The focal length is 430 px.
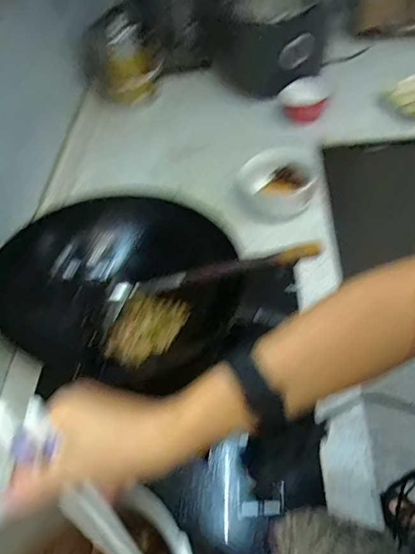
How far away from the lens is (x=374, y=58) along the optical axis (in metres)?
1.206

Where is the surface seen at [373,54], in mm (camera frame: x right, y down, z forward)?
(444, -580, 1196)

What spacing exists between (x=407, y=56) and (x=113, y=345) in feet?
3.775

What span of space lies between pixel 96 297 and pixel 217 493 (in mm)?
314

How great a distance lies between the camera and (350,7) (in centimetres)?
139.1

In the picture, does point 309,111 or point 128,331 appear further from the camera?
point 309,111

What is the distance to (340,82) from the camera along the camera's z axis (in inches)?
50.63

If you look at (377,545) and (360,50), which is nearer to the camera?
(377,545)

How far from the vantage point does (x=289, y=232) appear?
2.778 feet

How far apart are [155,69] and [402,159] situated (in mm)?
666

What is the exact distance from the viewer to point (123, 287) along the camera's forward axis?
24.54 inches

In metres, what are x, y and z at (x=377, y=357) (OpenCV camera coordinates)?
(0.124, 0.060, 0.301)

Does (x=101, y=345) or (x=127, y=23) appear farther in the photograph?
(x=127, y=23)

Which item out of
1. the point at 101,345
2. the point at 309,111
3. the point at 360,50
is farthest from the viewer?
the point at 360,50

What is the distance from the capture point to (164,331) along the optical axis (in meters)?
0.628

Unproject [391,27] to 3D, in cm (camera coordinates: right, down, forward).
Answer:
(54.3, -72.0, 132.7)

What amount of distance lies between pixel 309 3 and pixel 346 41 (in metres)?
0.206

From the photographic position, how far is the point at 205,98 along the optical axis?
119.0 centimetres

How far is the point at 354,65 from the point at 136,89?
592 millimetres

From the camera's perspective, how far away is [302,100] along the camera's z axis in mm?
1107

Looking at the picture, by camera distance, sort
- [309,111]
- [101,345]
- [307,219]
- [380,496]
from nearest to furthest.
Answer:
1. [380,496]
2. [101,345]
3. [307,219]
4. [309,111]

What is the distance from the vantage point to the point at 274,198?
0.871m

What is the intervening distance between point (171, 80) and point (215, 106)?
0.123 metres
